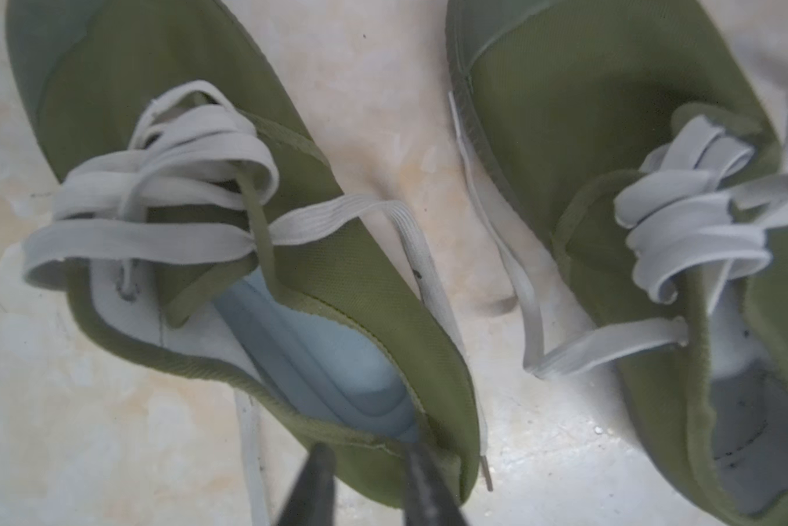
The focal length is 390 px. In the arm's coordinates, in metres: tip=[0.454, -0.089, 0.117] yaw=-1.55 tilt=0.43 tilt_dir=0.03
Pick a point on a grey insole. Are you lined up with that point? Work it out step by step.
Grey insole: at (373, 402)
Where the gripper would land: (355, 356)
Gap right in the image ≈ 0.007 m
Gap up in the image ≈ -0.019 m
Image right, in the arm's axes = (cos(yaw), sin(yaw)) = (cos(-1.55), sin(-1.55)) = (0.021, -1.000)
Image up, in the arm's axes = (-sin(yaw), cos(yaw)) = (1.000, 0.021)
Move = gap right · image right + gap up · image up = 0.007 · (0.021, -1.000) + (-0.019) · (1.000, 0.021) = (-0.019, -0.007) m
Target = tip + move = (0.454, -0.089) + (-0.019, -0.007) = (0.435, -0.096) m
Length of the move = √((-0.019)² + (-0.007)²) = 0.02025 m
Lined up (within 0.02 m)? 0.02025 ≥ 0.02, so no
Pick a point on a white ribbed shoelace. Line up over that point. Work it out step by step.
White ribbed shoelace: at (187, 146)
Where the gripper would land: (355, 356)
Gap right in the image ≈ -0.047 m
Gap up in the image ≈ 0.072 m
Image right, in the arm's axes = (cos(yaw), sin(yaw)) = (cos(-1.55), sin(-1.55)) = (0.021, -1.000)
Image up, in the arm's axes = (-sin(yaw), cos(yaw)) = (1.000, 0.021)
Move = gap right · image right + gap up · image up = -0.047 · (0.021, -1.000) + 0.072 · (1.000, 0.021) = (0.071, 0.049) m
Target = tip + move = (0.454, -0.089) + (0.071, 0.049) = (0.525, -0.040) m
Length of the move = √(0.071² + 0.049²) = 0.086 m
Lined up to begin with (within 0.02 m)? 0.086 ≥ 0.02, so no
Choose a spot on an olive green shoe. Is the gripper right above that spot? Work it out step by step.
Olive green shoe: at (621, 136)
Where the gripper would land: (355, 356)
Gap right in the image ≈ 0.099 m
Gap up in the image ≈ 0.080 m
Image right, in the arm's axes = (cos(yaw), sin(yaw)) = (cos(-1.55), sin(-1.55)) = (0.021, -1.000)
Image up, in the arm's axes = (-sin(yaw), cos(yaw)) = (1.000, 0.021)
Move = gap right · image right + gap up · image up = 0.099 · (0.021, -1.000) + 0.080 · (1.000, 0.021) = (0.082, -0.097) m
Target = tip + move = (0.454, -0.089) + (0.082, -0.097) = (0.536, -0.186) m
Length of the move = √(0.082² + (-0.097)²) = 0.127 m
Lined up (within 0.02 m)? 0.127 ≥ 0.02, so no
